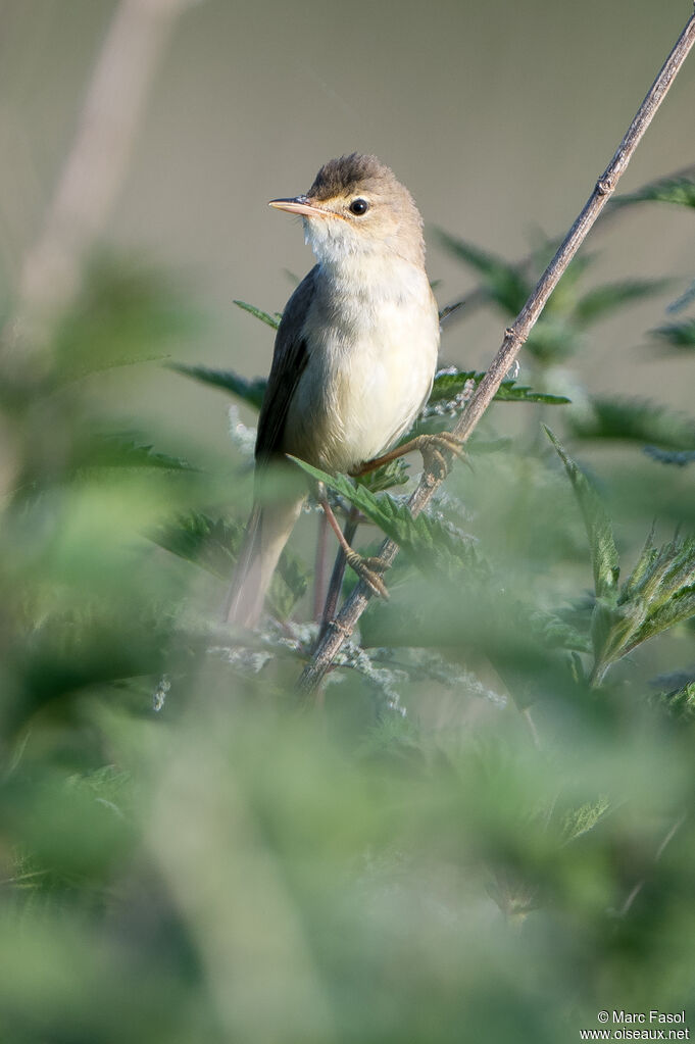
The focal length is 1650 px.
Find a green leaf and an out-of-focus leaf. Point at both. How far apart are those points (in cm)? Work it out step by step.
Green leaf: at (401, 525), depth ~ 39.2 cm
Out-of-focus leaf: at (594, 528), depth ~ 39.8 cm
Difference across the image ~ 4.7 cm
Depth difference = 39.8 - 39.2 = 0.6 cm
Straight-line distance = sqrt(difference across the image**2 + depth difference**2) = sqrt(4.7**2 + 0.6**2) = 4.7 cm
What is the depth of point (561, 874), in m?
0.406
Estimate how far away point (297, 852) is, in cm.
33.5
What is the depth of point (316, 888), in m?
0.336
